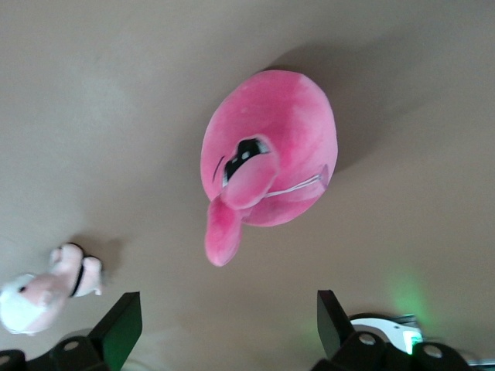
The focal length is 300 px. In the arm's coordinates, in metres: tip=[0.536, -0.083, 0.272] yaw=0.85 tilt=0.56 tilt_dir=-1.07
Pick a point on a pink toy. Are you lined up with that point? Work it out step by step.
Pink toy: at (268, 154)
Going straight down, the gripper lands at: (258, 194)
Gap right in the image ~ 0.004 m
Gap up in the image ~ 0.026 m
Image right, in the arm's axes = (cos(yaw), sin(yaw)) = (cos(0.85), sin(0.85)) = (0.660, 0.751)
Image up, in the arm's axes = (-sin(yaw), cos(yaw)) = (-0.751, 0.660)
Move = gap right * image right + gap up * image up = 0.004 * (0.660, 0.751) + 0.026 * (-0.751, 0.660) = (-0.017, 0.020) m
Target = tip + move = (0.536, -0.083) + (-0.017, 0.020) = (0.519, -0.063) m
Length of the move = sqrt((-0.017)**2 + 0.020**2) = 0.026 m
Lined up (within 0.02 m)? 0.026 >= 0.02, so no
